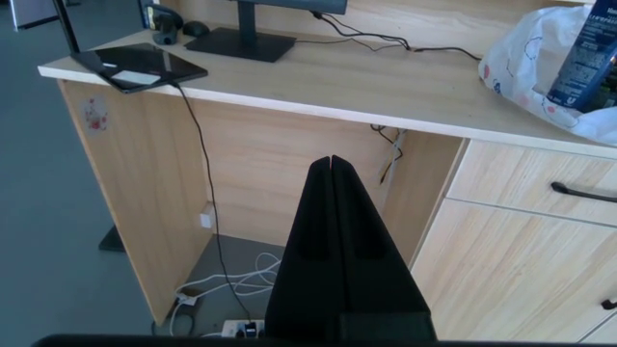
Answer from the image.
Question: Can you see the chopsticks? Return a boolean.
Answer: false

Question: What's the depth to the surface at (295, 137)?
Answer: Looks like 44.1 in.

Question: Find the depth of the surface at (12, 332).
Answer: Looks like 45.8 in.

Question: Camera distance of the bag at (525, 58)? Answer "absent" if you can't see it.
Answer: Looks like 21.9 in.

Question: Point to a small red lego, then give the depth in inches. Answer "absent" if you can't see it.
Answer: absent

